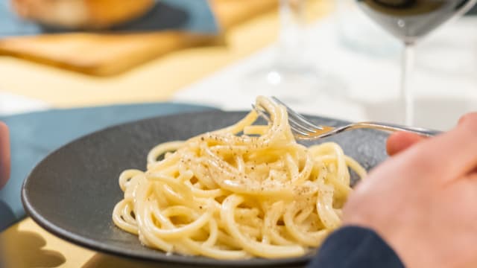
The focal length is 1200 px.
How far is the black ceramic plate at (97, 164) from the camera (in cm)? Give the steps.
Edges: (34, 168), (374, 166)
Actual size ~ 22.7 cm
Size in the image = sqrt((374 - 34)**2 + (168 - 166)**2) = 340 px
Distance = focal length * actual size / size in the image = 1200 * 22.7 / 340 = 80.1 cm
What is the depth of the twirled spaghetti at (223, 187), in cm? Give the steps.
Edges: (120, 174), (365, 174)
Actual size ~ 15.7 cm
Size in the image = 365 - 120 = 245 px
Distance = focal length * actual size / size in the image = 1200 * 15.7 / 245 = 76.9 cm
